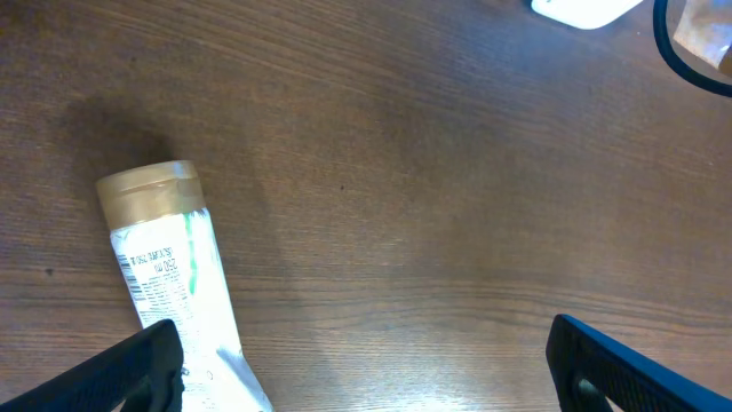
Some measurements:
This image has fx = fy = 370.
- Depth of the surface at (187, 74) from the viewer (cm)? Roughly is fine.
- ~23 cm
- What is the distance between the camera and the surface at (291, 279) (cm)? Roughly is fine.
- ~25 cm
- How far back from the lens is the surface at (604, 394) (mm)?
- ~74 mm
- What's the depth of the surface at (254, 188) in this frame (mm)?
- ~244 mm
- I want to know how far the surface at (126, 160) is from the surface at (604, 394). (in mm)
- ~247 mm
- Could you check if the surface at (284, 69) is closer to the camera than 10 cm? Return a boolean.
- false
